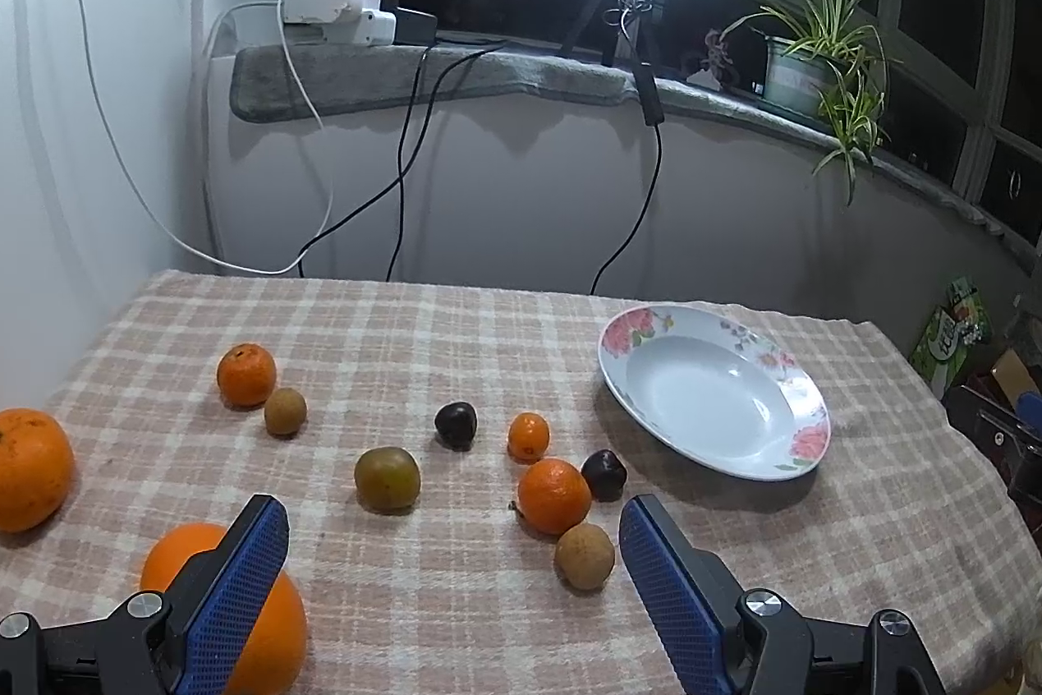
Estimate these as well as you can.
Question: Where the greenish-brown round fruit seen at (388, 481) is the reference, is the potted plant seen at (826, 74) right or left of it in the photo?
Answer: Right.

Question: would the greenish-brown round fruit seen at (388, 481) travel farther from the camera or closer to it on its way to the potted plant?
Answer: Farther.

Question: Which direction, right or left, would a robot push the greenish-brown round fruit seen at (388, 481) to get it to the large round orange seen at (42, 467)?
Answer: Left.

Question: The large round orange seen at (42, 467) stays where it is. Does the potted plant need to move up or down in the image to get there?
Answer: Down.

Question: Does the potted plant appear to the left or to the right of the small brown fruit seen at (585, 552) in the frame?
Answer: Right.

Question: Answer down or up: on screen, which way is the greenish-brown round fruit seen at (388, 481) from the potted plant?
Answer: Down.

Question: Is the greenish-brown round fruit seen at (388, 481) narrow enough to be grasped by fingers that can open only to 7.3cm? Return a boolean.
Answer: True

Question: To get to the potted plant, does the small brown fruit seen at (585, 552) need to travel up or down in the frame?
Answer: Up.

